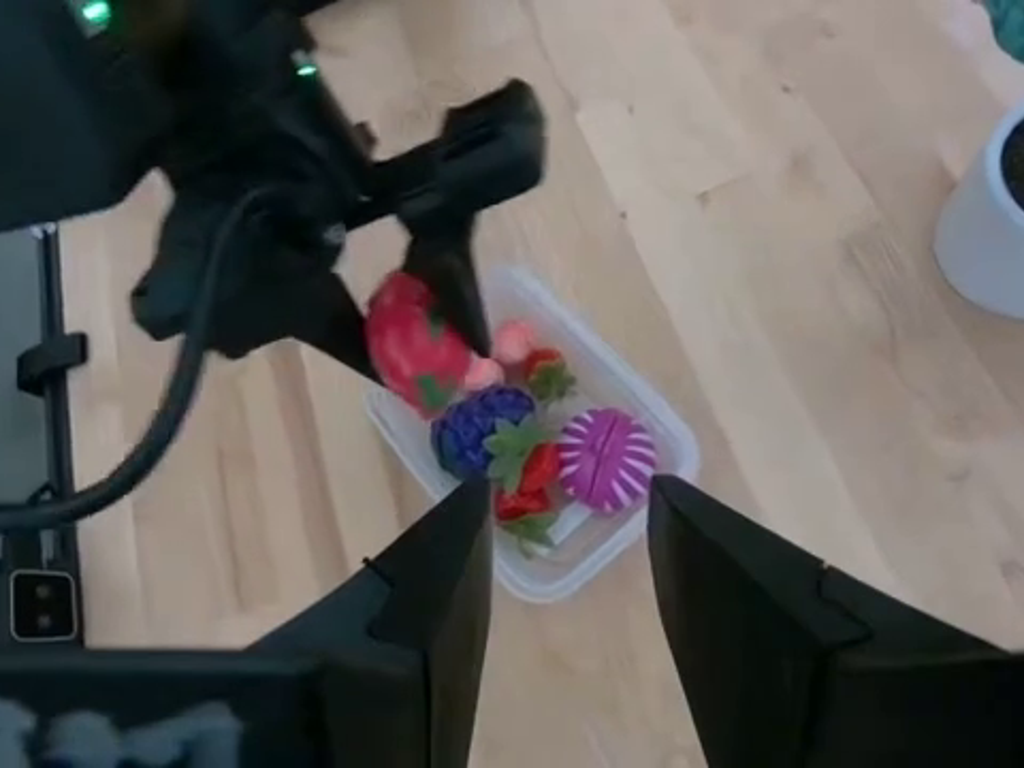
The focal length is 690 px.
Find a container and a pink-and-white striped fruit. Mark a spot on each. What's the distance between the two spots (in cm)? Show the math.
Container: at (545, 577), depth: about 34.7 cm
Pink-and-white striped fruit: at (606, 449), depth: about 35.7 cm
Difference in the image plane: about 7.1 cm
Depth difference = 35.7 - 34.7 = 1.0 cm
Distance = sqrt(difference in the image plane^2 + depth difference^2) = sqrt(7.1^2 + 1.0^2) = 7.2 cm
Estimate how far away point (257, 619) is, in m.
0.416
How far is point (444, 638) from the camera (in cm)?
6.6
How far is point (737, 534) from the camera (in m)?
0.083
